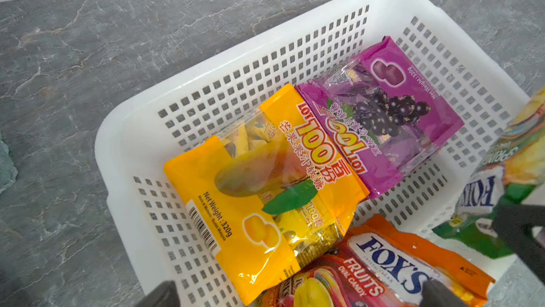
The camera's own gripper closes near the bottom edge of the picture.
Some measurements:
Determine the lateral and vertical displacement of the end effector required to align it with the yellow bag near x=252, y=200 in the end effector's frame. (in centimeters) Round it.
You'd move 4 centimeters to the left and 5 centimeters down.
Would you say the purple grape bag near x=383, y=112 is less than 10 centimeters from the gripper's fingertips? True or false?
false
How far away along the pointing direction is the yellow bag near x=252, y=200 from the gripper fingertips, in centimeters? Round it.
The yellow bag near x=252, y=200: 12 centimeters.
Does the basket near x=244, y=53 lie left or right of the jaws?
Left for the basket near x=244, y=53.
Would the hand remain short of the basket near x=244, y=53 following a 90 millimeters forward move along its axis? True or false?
true
